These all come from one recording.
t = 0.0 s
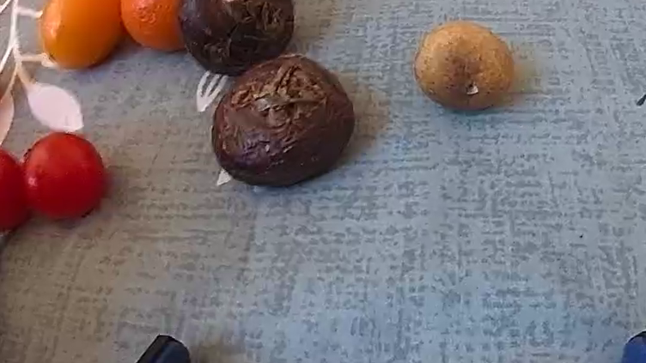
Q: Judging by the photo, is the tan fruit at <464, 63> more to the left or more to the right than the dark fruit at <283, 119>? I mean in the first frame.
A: right
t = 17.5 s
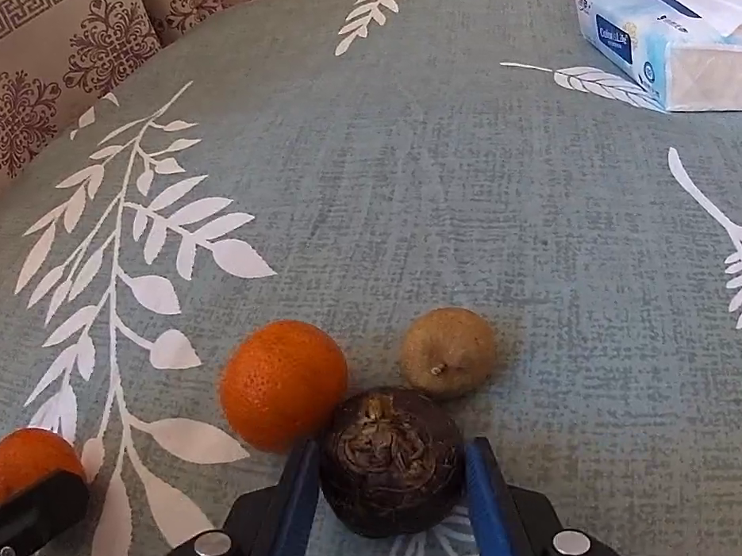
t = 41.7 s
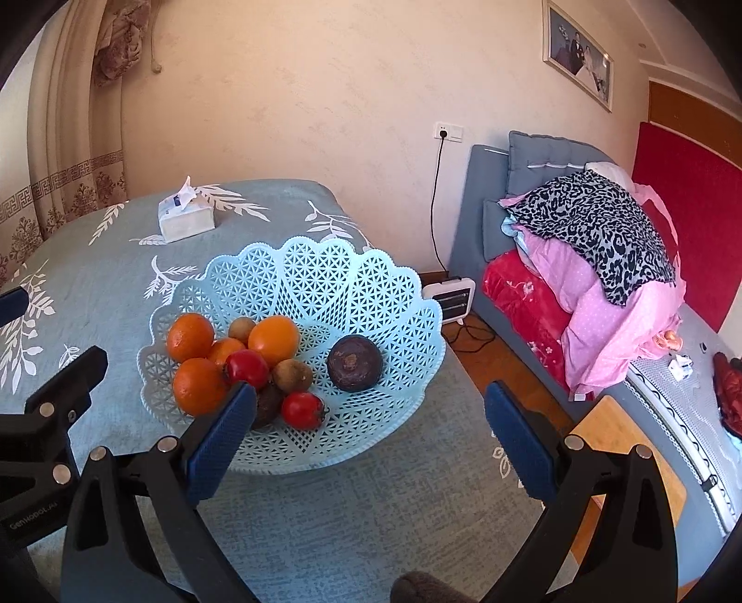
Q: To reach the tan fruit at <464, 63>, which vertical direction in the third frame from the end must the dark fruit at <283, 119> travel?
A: up
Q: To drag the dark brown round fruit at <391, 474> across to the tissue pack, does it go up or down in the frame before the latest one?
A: up
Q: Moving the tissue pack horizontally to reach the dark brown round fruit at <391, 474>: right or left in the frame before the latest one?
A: left
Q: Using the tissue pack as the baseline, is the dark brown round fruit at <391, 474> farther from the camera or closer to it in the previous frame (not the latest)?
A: closer
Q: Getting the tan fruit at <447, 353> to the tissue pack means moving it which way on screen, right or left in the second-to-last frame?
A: right
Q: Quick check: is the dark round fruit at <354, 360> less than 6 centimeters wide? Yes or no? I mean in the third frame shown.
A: yes
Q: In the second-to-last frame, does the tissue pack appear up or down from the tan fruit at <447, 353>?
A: up
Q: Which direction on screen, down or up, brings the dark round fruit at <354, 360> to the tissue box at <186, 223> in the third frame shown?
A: up
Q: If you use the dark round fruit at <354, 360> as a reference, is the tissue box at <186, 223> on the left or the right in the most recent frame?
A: left
